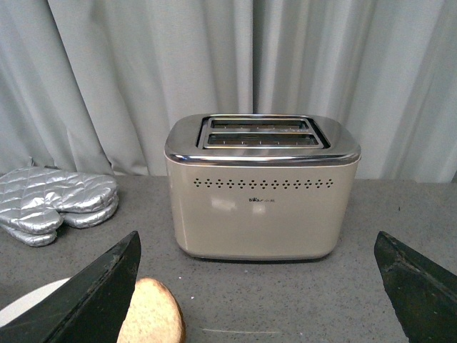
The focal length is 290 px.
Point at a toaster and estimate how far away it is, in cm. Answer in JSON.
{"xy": [260, 182], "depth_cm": 34.1}
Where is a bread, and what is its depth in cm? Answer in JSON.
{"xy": [154, 319], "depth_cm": 28.2}
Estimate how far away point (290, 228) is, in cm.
37.9
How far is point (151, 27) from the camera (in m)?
0.49
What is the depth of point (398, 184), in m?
0.61
